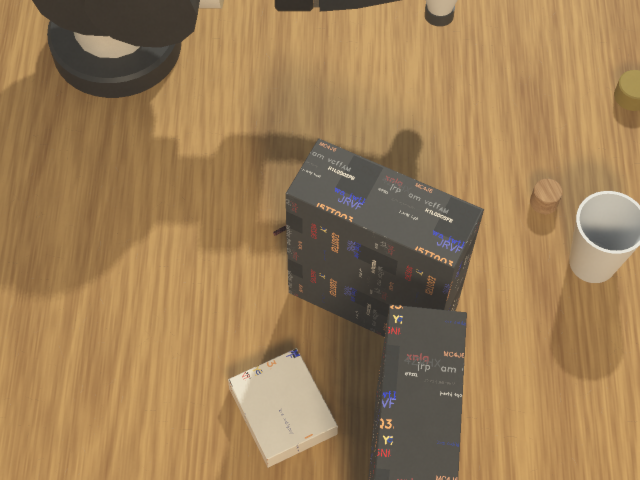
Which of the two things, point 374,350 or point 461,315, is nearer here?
point 461,315

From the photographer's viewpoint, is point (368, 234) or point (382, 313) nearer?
point (368, 234)

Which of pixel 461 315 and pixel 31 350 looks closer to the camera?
pixel 461 315

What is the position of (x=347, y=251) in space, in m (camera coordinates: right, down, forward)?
(0.024, 0.010, 1.006)

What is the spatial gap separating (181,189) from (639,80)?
0.500 metres

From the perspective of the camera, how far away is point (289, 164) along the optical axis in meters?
1.214

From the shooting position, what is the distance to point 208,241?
1170mm

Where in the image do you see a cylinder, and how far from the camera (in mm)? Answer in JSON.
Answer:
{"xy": [546, 196], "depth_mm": 1170}

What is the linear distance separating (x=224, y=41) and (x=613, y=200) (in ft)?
1.520

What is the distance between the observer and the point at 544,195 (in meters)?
1.171

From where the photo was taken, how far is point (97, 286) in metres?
1.146

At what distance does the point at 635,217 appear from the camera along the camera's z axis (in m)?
1.106

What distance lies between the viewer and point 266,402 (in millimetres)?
1064

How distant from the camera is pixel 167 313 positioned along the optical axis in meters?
1.133

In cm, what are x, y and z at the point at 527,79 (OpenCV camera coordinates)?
(22.7, -17.6, 126.8)

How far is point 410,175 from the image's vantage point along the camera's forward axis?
120.9cm

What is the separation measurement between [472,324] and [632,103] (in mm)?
312

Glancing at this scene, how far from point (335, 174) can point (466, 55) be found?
368 millimetres
